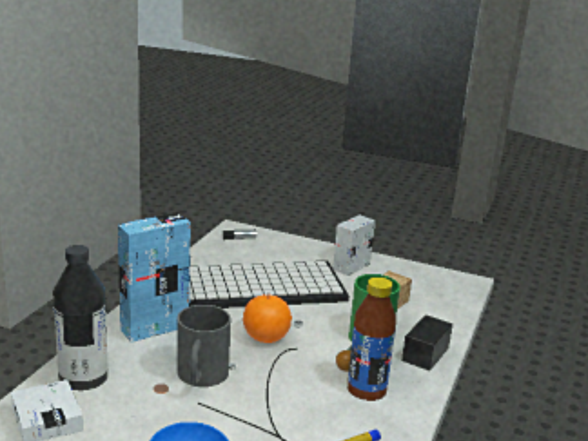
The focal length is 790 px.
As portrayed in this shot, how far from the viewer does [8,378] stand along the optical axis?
82.91 inches

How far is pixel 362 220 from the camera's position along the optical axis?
1.421 metres

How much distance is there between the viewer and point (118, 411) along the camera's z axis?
3.326 feet

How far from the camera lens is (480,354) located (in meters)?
2.413

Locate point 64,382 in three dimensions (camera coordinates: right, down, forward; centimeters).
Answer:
(-30.1, 21.3, 101.7)

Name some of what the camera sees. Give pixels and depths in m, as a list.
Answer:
- block (427, 342): 1.147 m
- keyboard (262, 280): 1.339 m
- bottle (372, 343): 1.047 m

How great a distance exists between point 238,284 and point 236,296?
4.2 centimetres

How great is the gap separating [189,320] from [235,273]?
25.9 cm

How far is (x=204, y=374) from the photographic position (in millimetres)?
1069

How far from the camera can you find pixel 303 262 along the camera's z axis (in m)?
1.413

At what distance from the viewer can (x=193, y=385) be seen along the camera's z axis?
107.8 centimetres

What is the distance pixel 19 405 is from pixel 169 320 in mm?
286

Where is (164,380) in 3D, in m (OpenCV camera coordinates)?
(-0.179, 0.222, 1.085)

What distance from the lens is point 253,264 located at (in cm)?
139.3
